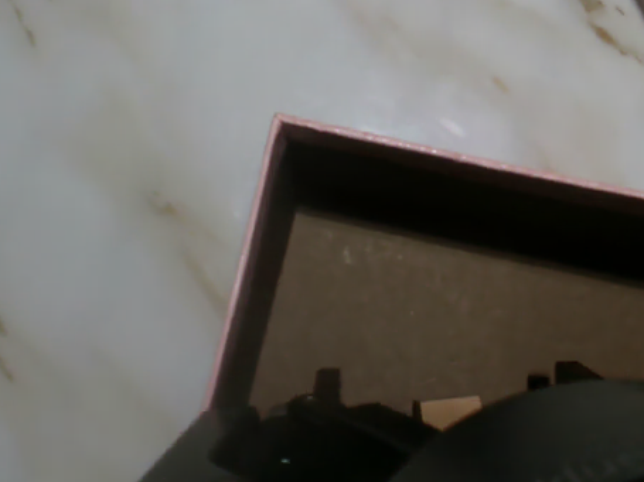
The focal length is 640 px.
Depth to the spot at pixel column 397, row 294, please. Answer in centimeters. About 24.2 centimeters from the camera.
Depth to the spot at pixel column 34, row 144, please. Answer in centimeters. About 25.7 centimeters from the camera.
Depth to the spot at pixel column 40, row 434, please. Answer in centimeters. About 24.2 centimeters from the camera.
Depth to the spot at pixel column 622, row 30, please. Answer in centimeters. About 25.6 centimeters from the camera.
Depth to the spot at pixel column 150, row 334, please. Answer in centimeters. About 24.6 centimeters from the camera.
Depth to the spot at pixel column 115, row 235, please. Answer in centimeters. About 25.2 centimeters from the camera.
